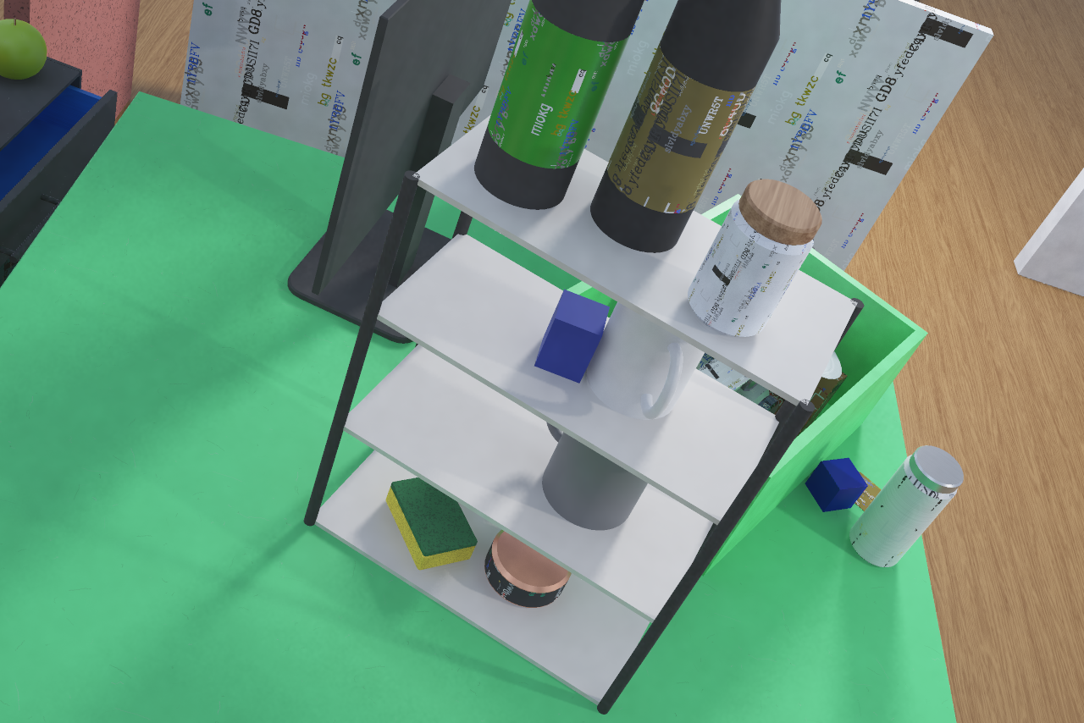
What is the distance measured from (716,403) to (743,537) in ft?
1.14

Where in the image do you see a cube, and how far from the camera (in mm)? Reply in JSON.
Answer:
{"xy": [836, 484], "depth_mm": 1410}

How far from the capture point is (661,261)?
0.93 m

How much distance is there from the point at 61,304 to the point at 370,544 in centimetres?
43.8

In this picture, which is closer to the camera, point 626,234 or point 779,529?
point 626,234

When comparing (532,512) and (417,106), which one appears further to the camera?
(417,106)

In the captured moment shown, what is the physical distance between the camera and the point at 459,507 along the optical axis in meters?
1.22

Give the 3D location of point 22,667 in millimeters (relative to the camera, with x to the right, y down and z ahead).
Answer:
(-432, 254, 994)

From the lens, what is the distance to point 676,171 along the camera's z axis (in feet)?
2.89

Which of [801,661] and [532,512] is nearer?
[532,512]

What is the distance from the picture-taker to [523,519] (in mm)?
1081

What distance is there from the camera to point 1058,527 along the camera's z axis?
8.387 ft

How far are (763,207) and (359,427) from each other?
452 millimetres

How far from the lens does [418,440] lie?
3.638 ft

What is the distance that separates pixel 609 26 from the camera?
82.2 centimetres

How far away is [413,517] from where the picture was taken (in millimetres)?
1188

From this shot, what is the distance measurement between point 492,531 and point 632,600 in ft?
0.77

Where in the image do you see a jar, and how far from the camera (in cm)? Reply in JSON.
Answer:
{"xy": [754, 257], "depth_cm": 83.5}

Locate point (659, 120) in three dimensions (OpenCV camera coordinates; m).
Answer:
(0.084, -0.174, 0.861)
